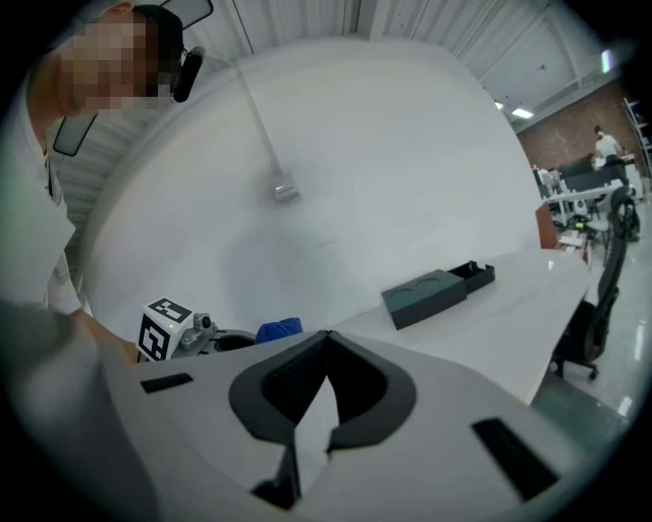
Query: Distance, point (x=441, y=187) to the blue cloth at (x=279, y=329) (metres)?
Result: about 0.82 metres
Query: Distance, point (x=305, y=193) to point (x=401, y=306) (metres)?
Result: about 0.52 metres
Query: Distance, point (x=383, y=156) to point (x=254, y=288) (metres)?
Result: about 0.78 metres
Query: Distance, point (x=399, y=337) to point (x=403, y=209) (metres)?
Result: about 0.48 metres
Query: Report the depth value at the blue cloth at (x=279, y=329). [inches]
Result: about 7 inches
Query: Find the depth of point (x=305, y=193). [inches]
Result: about 23 inches
